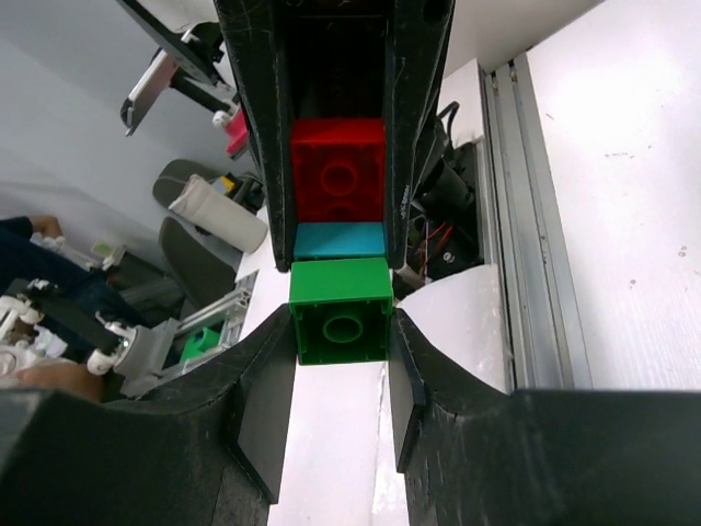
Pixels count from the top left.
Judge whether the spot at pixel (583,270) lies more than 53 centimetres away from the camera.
no
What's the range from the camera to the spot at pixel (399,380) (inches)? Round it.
about 4 inches
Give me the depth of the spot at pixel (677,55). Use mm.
about 419 millimetres
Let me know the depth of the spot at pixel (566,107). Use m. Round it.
about 0.49 metres
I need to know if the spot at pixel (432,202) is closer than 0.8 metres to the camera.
yes
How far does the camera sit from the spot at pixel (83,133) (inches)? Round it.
about 94 inches
